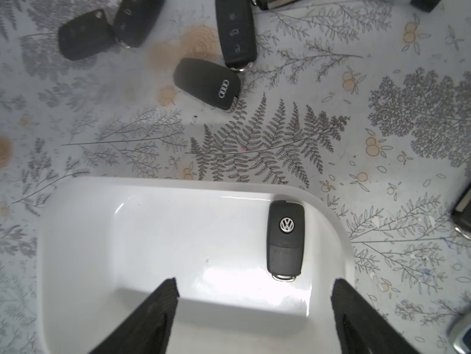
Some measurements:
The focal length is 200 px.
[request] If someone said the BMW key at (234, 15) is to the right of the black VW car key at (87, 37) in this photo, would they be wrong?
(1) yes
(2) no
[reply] (2)
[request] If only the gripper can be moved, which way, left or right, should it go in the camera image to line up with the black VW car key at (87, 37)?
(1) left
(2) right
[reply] (1)
